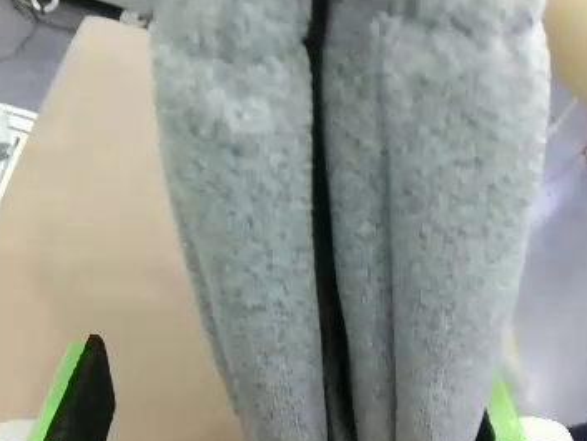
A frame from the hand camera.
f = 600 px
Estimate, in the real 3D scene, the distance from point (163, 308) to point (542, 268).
219.7 cm.
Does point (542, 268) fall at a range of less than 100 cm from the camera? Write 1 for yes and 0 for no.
0
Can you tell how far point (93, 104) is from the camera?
67.0 cm.
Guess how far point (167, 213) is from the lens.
60.5 cm.
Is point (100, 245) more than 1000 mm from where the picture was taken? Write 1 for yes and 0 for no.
0
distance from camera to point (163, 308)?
52.9 cm.
